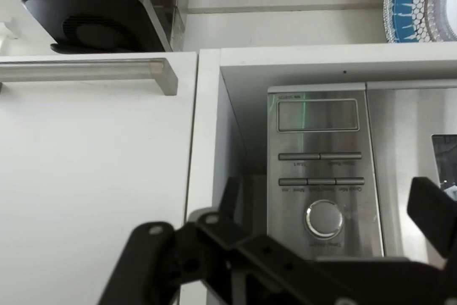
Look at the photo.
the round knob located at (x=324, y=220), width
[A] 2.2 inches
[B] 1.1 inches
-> B
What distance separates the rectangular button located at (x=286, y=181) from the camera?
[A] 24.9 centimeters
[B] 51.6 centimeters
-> A
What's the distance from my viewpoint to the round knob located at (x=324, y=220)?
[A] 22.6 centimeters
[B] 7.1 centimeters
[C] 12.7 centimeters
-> A
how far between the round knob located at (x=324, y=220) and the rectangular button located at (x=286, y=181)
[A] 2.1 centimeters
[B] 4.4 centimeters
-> B
